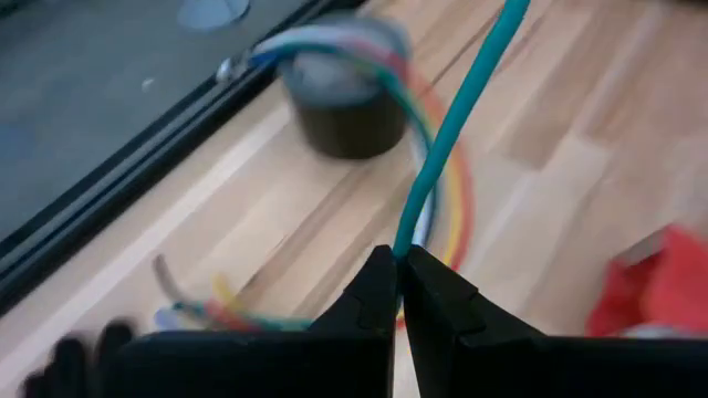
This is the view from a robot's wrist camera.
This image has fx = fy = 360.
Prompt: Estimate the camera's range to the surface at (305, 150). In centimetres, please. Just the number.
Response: 33.1

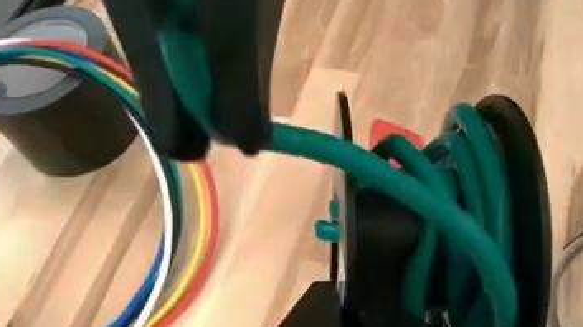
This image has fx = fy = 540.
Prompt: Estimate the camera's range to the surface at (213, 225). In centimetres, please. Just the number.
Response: 34.3

